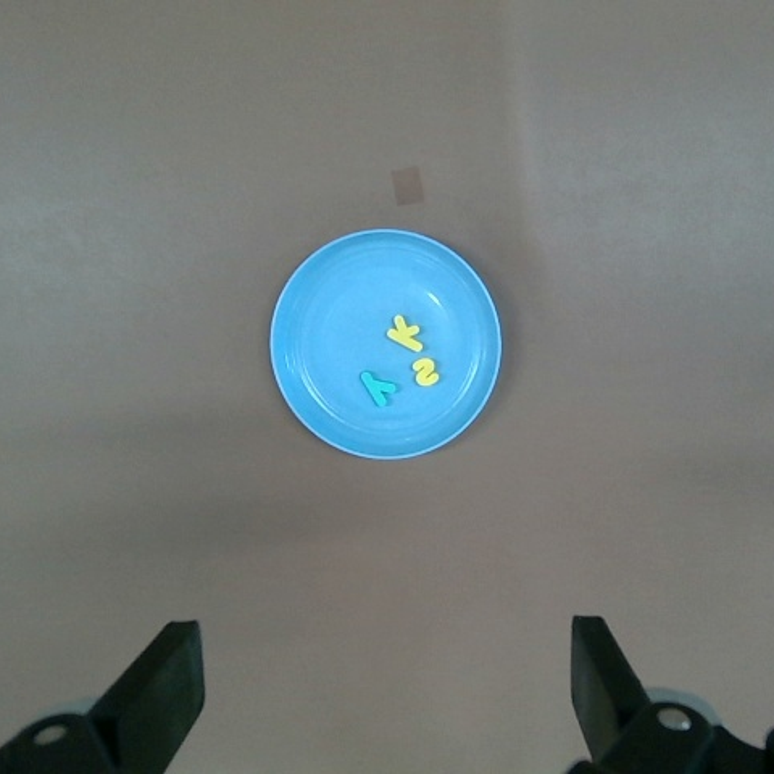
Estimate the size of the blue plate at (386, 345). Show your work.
Real span ≈ 19.8 cm
Edges: (386, 229), (386, 458)
Apparent span = 458 - 229 = 229 px
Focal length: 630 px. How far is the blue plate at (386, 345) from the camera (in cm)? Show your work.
Distance = focal length × real span / apparent span = 630 × 19.8 / 229 = 54.5 cm
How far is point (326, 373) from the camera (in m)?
0.56
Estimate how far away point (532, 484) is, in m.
0.58
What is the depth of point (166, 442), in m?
0.57
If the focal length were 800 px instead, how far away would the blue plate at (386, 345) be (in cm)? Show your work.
Distance = focal length × real span / apparent span = 800 × 19.8 / 229 = 69.2 cm
